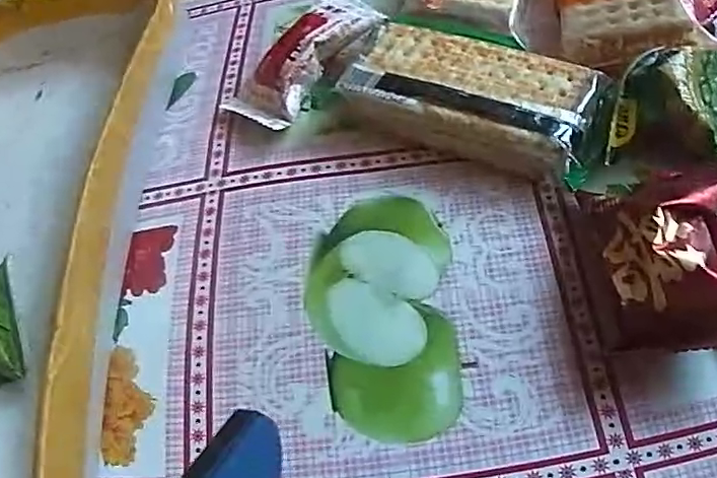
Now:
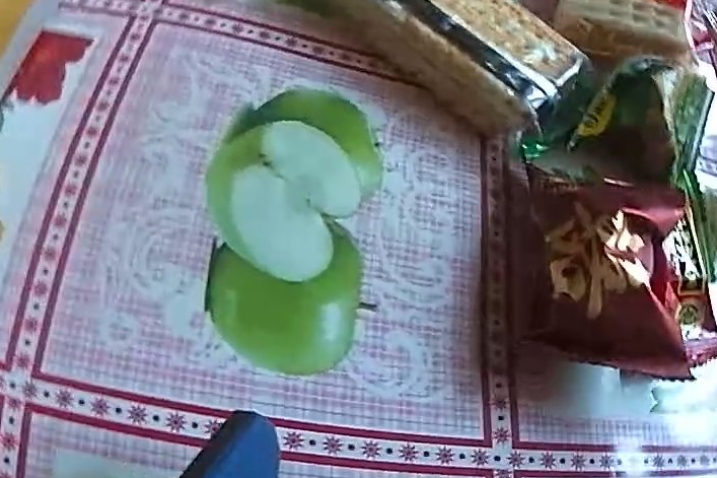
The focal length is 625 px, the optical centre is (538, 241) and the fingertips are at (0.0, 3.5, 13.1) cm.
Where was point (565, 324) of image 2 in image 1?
[641, 325]
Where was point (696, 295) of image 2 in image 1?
out of view
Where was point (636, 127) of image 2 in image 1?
[663, 119]
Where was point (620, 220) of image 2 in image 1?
[661, 215]
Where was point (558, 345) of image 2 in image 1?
[644, 345]
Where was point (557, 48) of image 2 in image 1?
[570, 76]
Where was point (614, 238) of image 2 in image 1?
[660, 234]
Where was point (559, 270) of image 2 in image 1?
[620, 280]
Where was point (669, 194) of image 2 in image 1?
[715, 168]
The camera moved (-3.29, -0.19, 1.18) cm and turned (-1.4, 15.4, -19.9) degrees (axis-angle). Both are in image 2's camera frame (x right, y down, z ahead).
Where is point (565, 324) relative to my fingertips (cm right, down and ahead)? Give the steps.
In image 1: (641, 325)
Lens distortion: small
Corrected for the turn = (641, 325) rotated by (1.4, -15.4, 19.9) degrees = (443, 310)
Disparity in x = 443 - 565 = -122 px
Pixels from centre = 443 - 538 = -95 px
Depth = (focal length × move right - pixels from centre × move ahead) / disparity = (625 × (-3.29) - (-95) × 1.18) / (-122) = (-2056.25 - (-112.1)) / (-122) = -1944.15 / (-122) = 15.9 cm
Right of the camera = (x - centre x) × depth / focal length = (565 - 538) × 15.9 / 625 = 0.7 cm
Down from the camera = (y - centre y) × depth / focal length = (324 - 241) × 15.9 / 625 = 2.1 cm
From the fingertips = (right, down, depth) - fingertips = (0.7, 2.1, 15.9) - (0.0, 3.5, 13.1) = (0.7, -1.4, 2.8) cm
Would closing now pinch that exact spot? no
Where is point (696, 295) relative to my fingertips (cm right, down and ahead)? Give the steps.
In image 1: out of view, so can't triangulate
Estimated depth ≈ 19.4 cm
Right of the camera = (x - centre x) × depth / focal length = (696 - 538) × 19.4 / 625 = 4.9 cm
Down from the camera = (y - centre y) × depth / focal length = (295 - 241) × 19.4 / 625 = 1.7 cm
From the fingertips = (right, down, depth) - fingertips = (4.9, 1.7, 19.4) - (0.0, 3.5, 13.1) = (4.9, -1.8, 6.3) cm
Would closing now pinch that exact spot? no
